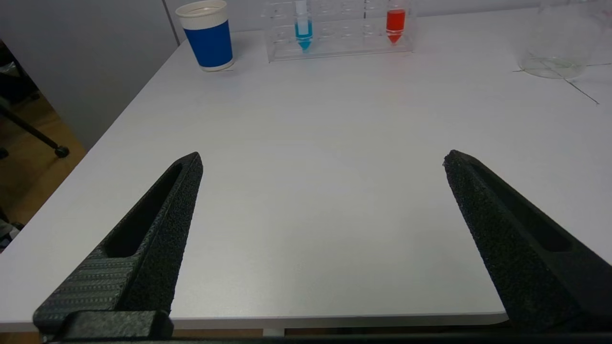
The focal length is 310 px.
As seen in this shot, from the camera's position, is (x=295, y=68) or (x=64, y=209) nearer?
(x=64, y=209)

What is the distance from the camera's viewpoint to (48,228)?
287mm

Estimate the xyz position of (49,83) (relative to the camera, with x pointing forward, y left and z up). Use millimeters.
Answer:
(838, 697, 236)

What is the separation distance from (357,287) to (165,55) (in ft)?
2.526

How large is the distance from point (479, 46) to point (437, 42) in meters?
0.063

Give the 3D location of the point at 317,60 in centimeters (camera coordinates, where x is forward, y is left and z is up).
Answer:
(49.6, -2.4, 17.5)

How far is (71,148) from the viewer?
73.06 inches

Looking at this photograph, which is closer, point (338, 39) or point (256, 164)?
point (256, 164)

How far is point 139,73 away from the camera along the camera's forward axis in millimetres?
812

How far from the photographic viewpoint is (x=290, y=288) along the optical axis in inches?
8.71

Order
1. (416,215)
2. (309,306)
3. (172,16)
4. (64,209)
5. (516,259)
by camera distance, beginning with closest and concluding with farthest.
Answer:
1. (516,259)
2. (309,306)
3. (416,215)
4. (64,209)
5. (172,16)

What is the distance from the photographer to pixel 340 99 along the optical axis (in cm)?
40.7

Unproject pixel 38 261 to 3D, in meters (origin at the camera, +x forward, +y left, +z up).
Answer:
(0.261, 0.226, -0.078)

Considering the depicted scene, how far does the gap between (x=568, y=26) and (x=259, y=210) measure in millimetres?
432

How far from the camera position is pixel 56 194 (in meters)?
0.321

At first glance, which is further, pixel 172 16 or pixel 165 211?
pixel 172 16

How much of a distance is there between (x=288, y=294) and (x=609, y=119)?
377mm

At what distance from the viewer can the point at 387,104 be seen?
15.19 inches

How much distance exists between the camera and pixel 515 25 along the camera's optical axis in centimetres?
53.7

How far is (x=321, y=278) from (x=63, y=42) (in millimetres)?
893

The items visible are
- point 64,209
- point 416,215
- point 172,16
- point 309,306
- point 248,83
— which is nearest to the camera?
point 309,306

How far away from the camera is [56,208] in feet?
0.999
